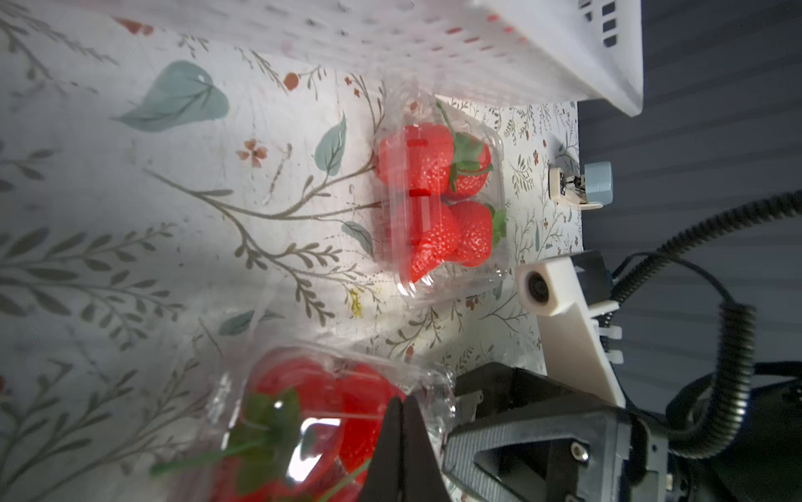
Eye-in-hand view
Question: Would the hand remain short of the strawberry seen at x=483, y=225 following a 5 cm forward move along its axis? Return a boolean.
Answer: True

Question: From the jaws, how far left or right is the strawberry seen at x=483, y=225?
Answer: Should be 4.9 cm right.

